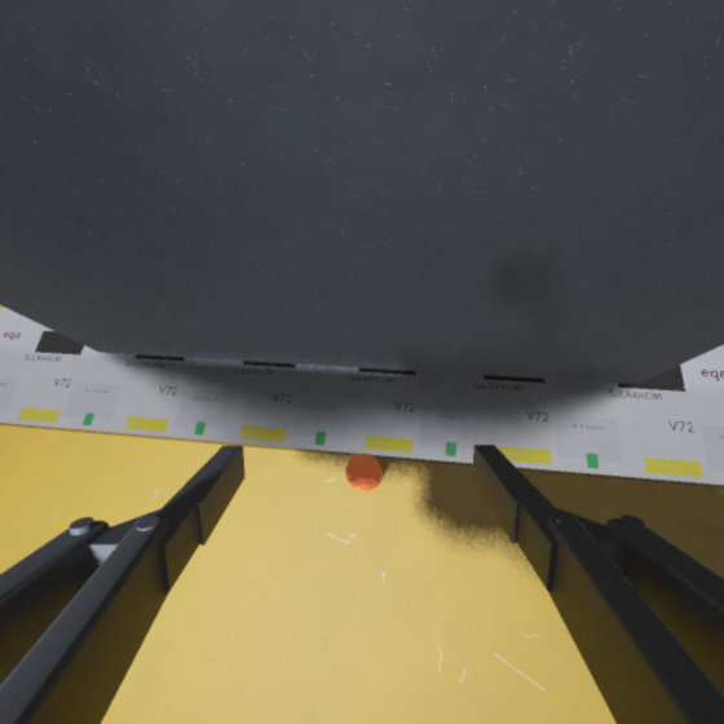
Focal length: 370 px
Is the gap between the camera and the cylinder at <363, 472> smaller than 0.09 m?
(A) Yes (B) No
Answer:
B
Which sits further from the lens, the spot at <16, 503> or the spot at <277, 193>?
(A) the spot at <16, 503> (B) the spot at <277, 193>
Answer:
B
How far off is the spot at <419, 210> from the cylinder at <363, 472>?
(A) 0.322 m (B) 0.176 m
Answer:
A
Using depth, how far is the spot at <398, 105> from the spot at <16, 503>?
(A) 1.819 m (B) 0.659 m (C) 1.095 m (D) 0.397 m
Answer:
D
What distance separates the spot at <225, 98> from the camera?
(A) 0.646 m (B) 0.152 m (C) 0.313 m (D) 1.333 m
Answer:
C
Less than 0.4 m between the lens and the spot at <548, 680>?
(A) No (B) Yes
Answer:
B
What distance is the spot at <419, 210> from the camera at?
(A) 0.193 m (B) 0.413 m
Answer:
B
